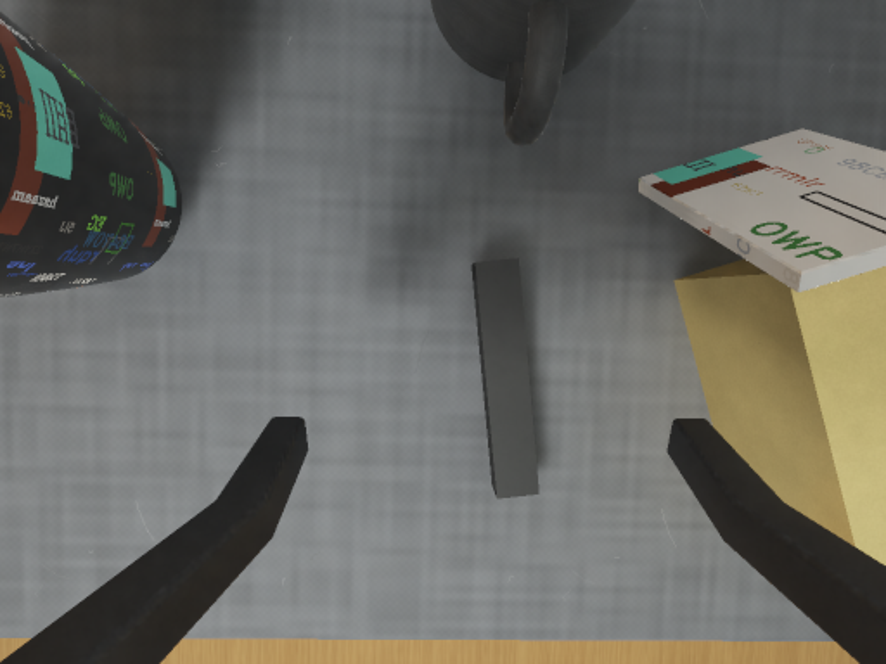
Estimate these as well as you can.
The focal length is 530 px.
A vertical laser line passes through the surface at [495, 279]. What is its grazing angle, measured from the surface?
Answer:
90°
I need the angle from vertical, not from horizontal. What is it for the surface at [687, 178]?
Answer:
29°
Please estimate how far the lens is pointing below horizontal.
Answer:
86°
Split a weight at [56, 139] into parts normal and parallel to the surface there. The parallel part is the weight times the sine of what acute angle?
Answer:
87°
